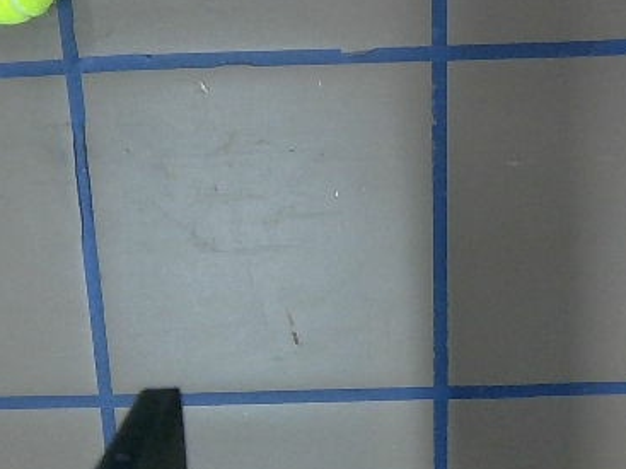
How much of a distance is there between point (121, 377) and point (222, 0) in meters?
0.27

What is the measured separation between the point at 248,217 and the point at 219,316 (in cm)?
7.4

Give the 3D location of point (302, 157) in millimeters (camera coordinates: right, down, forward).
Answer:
(-7, -51, 529)

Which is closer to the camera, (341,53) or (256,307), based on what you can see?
(341,53)

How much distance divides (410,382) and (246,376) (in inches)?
4.55

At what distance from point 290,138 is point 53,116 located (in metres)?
0.16

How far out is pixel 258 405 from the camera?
57.6 cm

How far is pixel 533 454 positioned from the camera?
0.57 meters

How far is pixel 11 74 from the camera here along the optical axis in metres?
0.53

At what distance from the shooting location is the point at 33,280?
22.18 inches

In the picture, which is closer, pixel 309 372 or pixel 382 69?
pixel 382 69

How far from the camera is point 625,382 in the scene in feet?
1.82

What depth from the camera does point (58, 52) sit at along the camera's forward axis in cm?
52.2

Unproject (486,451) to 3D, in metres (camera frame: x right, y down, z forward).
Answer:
(0.125, 0.156, 0.574)

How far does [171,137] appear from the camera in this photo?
53.2cm

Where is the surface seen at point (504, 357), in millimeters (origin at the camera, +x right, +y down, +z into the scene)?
(134, 86, 555)

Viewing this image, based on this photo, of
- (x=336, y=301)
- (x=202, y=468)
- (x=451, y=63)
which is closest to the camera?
(x=451, y=63)

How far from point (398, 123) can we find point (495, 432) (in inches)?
9.17

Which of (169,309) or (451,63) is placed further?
(169,309)

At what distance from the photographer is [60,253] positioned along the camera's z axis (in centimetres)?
55.7

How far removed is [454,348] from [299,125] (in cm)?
18.9

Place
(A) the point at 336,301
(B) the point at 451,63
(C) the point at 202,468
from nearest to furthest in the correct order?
(B) the point at 451,63 → (A) the point at 336,301 → (C) the point at 202,468

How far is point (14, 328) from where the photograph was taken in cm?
57.3
